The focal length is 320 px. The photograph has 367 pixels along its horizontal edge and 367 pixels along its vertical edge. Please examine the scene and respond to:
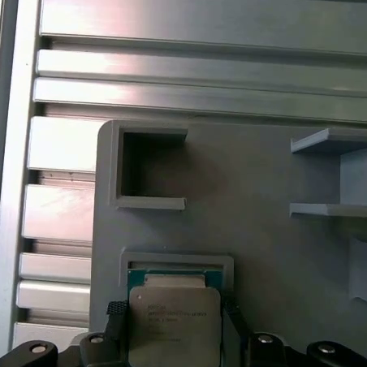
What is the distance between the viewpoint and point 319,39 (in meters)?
0.195

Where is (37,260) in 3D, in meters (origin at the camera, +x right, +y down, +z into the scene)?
(-0.084, 0.045, 0.179)

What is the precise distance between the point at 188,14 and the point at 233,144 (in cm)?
8.3

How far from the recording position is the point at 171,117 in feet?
0.618

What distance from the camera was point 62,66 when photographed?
7.26 inches

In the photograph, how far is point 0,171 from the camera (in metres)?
0.180

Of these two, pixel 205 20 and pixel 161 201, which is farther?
pixel 205 20

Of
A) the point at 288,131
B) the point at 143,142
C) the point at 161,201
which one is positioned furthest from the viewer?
the point at 288,131

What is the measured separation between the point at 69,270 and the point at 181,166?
88mm

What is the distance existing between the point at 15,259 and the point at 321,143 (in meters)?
0.175

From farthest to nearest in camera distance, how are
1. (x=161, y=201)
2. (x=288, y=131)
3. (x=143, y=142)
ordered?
(x=288, y=131) > (x=143, y=142) > (x=161, y=201)

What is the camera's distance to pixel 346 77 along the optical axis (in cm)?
19.5

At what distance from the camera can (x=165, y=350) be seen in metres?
0.145

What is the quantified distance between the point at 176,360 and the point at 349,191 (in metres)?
0.122

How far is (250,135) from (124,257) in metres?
0.095

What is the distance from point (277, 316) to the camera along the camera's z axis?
179 millimetres

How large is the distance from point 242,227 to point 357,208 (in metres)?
0.057

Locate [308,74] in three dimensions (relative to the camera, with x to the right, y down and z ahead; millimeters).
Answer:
(73, -64, 194)

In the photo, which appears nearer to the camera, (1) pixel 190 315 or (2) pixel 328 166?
(1) pixel 190 315

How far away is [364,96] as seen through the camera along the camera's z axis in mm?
196

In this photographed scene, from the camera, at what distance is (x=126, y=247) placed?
17.4cm

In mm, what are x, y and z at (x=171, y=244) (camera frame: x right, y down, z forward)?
(-7, 33, 176)

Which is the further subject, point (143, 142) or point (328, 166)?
point (328, 166)
